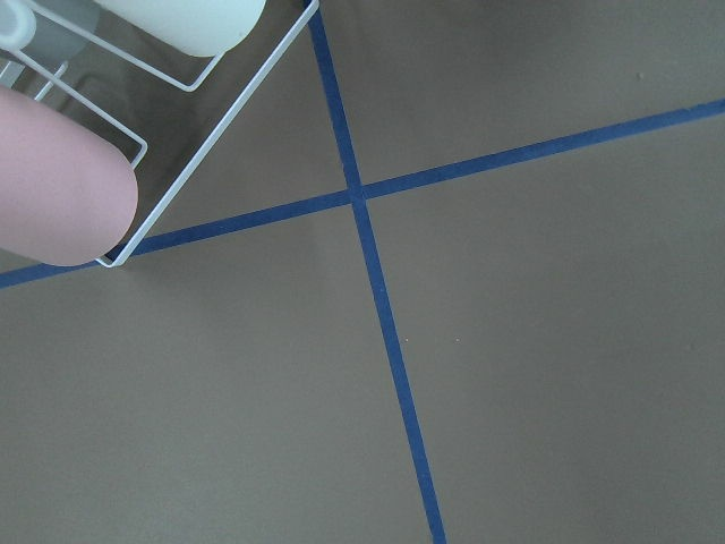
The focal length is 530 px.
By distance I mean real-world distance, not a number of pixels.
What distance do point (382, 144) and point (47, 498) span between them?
1.125 ft

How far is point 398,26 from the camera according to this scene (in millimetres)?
349

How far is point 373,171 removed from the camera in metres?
0.36

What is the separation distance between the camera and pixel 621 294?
36.8 cm

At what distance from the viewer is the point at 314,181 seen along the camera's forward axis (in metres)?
0.36

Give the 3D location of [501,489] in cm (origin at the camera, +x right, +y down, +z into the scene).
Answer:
(9.9, 15.4, 37.9)

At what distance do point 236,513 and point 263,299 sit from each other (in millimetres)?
156

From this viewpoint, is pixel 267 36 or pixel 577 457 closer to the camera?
pixel 267 36

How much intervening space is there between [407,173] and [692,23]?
8.55 inches

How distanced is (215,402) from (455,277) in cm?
18.9

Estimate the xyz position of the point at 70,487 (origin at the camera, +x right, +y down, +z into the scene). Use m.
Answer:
(-0.207, 0.151, 0.372)

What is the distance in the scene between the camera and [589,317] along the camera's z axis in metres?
0.37

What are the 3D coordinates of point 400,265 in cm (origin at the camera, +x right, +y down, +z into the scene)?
(2.6, -0.6, 36.3)

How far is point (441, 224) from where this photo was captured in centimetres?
36.2

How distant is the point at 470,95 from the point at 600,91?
0.09 m

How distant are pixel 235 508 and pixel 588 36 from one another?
0.41 m

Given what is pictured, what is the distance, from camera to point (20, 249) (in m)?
0.26

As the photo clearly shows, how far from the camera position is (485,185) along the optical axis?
0.36 m

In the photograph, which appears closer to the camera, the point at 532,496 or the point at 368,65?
the point at 368,65

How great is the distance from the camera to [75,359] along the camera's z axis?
0.36m
